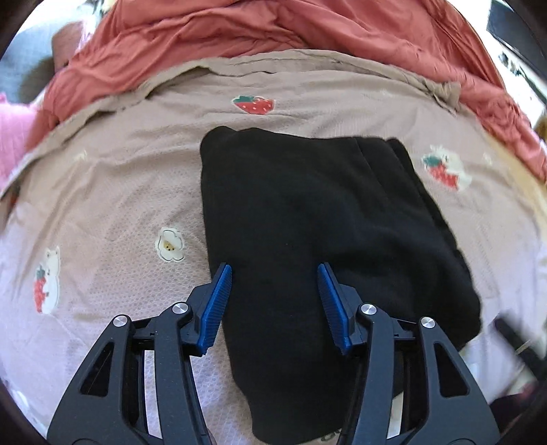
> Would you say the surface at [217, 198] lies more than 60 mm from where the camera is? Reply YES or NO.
YES.
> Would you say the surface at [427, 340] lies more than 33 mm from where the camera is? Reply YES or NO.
YES.
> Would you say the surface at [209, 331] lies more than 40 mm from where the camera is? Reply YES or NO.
YES.
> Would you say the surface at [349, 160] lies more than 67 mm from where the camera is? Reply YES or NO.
YES.
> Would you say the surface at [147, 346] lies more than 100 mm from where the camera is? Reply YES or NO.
NO.
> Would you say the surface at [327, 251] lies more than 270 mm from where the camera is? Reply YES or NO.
NO.
